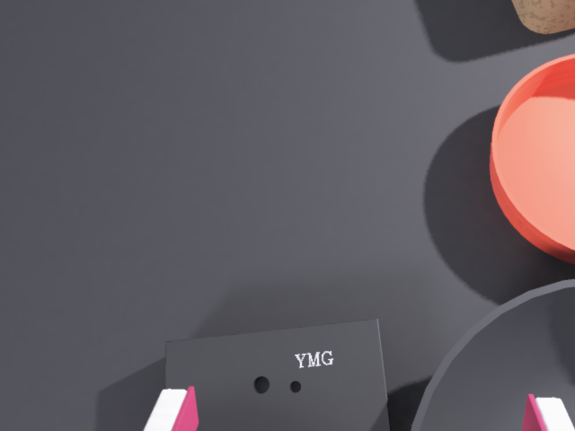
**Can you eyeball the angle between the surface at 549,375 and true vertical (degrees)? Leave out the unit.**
61

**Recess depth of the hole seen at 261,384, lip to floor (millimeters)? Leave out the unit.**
5

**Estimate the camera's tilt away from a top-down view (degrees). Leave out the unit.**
23

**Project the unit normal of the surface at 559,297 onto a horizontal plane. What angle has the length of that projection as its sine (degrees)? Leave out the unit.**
60

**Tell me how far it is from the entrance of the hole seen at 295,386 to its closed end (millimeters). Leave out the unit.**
5

